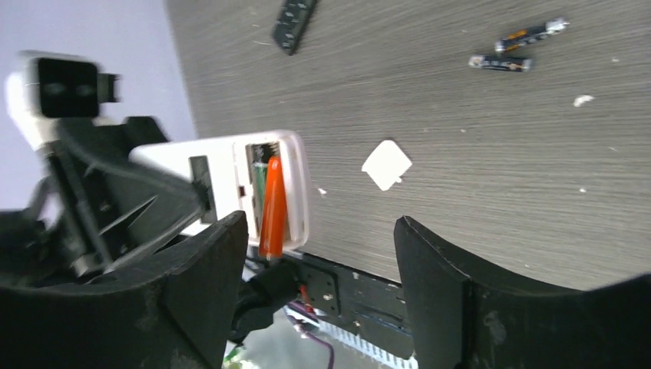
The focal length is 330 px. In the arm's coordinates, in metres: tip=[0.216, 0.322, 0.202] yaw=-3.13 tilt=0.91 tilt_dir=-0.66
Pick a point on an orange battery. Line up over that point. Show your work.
Orange battery: at (274, 211)
Going straight down, the gripper lands at: (320, 223)
Offset right in the picture: about -0.012 m
Offset up in the picture: about 0.008 m
Picture right, in the arm's axes = (cos(yaw), sin(yaw)) = (cos(-3.13), sin(-3.13)) = (-1.000, -0.012)
Picture up, in the arm's axes = (-sin(yaw), cos(yaw)) = (0.012, -1.000)
Move = offset right * picture right + offset up * picture up = -0.012 * (-1.000, -0.012) + 0.008 * (0.012, -1.000) = (0.012, -0.008) m
Goal = tip + move = (0.216, 0.322) + (0.012, -0.008) = (0.228, 0.314) m
Length of the move = sqrt(0.012^2 + (-0.008)^2) = 0.014 m
Already lined up (within 0.02 m)? 0.014 < 0.02, so yes
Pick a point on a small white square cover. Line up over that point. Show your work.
Small white square cover: at (387, 163)
Going straight down, the gripper lands at: (320, 223)
Offset right in the picture: about -0.092 m, after correcting for the viewing angle (in raw pixels, the point is right of the landing spot)
Offset up in the picture: about -0.031 m, after correcting for the viewing angle (in raw pixels, the point is above the landing spot)
Picture right, in the arm's axes = (cos(yaw), sin(yaw)) = (cos(-3.13), sin(-3.13)) = (-1.000, -0.012)
Picture up, in the arm's axes = (-sin(yaw), cos(yaw)) = (0.012, -1.000)
Move = offset right * picture right + offset up * picture up = -0.092 * (-1.000, -0.012) + (-0.031) * (0.012, -1.000) = (0.092, 0.032) m
Goal = tip + move = (0.216, 0.322) + (0.092, 0.032) = (0.308, 0.354) m
Length of the move = sqrt(0.092^2 + 0.032^2) = 0.097 m
Already lined up (within 0.02 m)? 0.097 >= 0.02, so no
